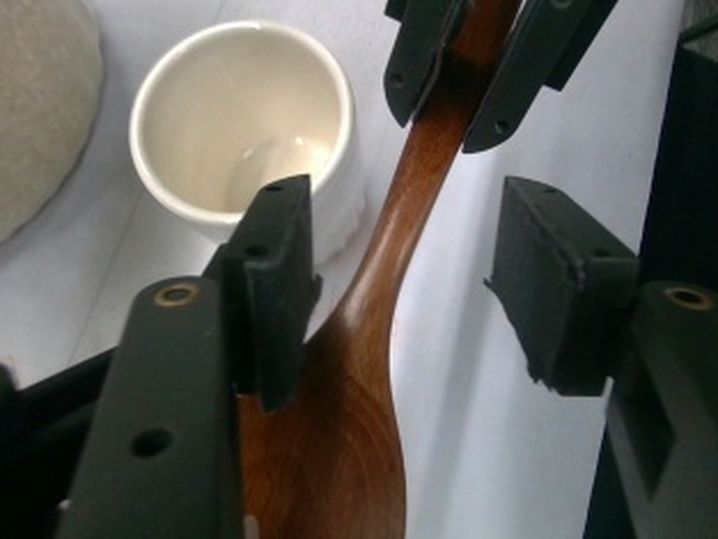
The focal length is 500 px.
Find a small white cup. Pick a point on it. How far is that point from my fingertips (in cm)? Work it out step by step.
Where the fingertips would meet: at (393, 242), depth ≈ 10.8 cm
Small white cup: at (244, 108), depth ≈ 17.7 cm
Ahead = object depth - fingertip depth = 17.7 - 10.8 = 6.9 cm
Right of the fingertips ≈ -5.0 cm
Down from the fingertips ≈ -5.1 cm
Distance = sqrt(ahead^2 + right^2 + down^2) = sqrt(6.9^2 + (-5.0)^2 + (-5.1)^2) = 9.9 cm
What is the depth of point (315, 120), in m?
0.18
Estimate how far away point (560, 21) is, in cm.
9.7
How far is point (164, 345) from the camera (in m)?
0.07
